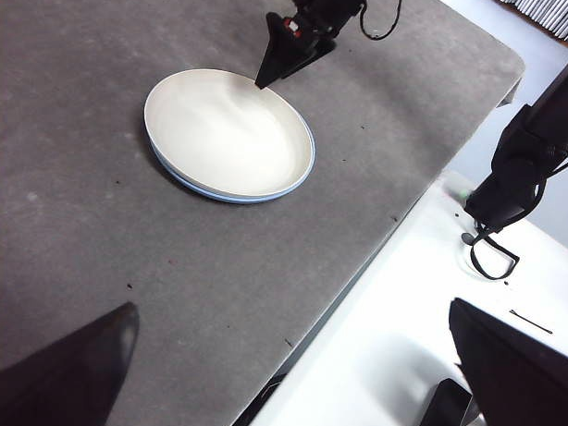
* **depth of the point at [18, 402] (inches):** 3.1
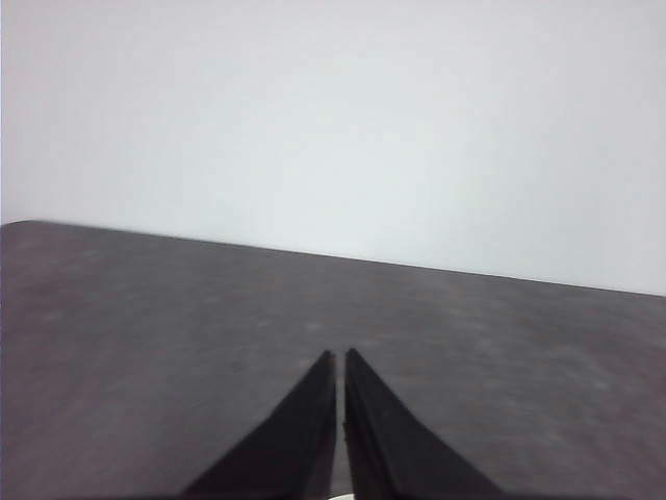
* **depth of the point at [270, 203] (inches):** 30.0
